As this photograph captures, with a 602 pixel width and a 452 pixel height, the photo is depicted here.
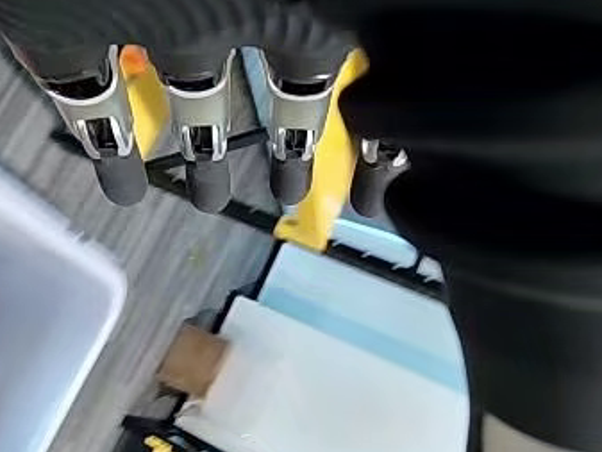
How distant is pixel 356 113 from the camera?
0.072 metres

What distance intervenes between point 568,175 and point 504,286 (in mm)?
12

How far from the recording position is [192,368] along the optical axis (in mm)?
1794

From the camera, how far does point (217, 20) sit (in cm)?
8.5

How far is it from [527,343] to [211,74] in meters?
0.100

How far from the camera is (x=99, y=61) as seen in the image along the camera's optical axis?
4.39 inches

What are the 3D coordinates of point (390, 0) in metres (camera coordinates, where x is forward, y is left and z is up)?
(0.061, -0.008, 0.022)

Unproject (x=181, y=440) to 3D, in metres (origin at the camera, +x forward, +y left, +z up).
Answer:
(1.727, 0.393, -0.707)

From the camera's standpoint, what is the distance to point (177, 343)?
5.993 ft

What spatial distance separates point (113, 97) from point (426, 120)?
0.086 meters

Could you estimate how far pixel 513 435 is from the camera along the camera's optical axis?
67 millimetres

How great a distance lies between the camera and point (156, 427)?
1715 millimetres

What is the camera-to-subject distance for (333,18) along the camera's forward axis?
69 millimetres

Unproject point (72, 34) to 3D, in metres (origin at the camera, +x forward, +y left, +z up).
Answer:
(0.091, 0.036, 0.030)

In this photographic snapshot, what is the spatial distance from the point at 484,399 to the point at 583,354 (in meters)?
0.016

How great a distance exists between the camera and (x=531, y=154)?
0.185 feet
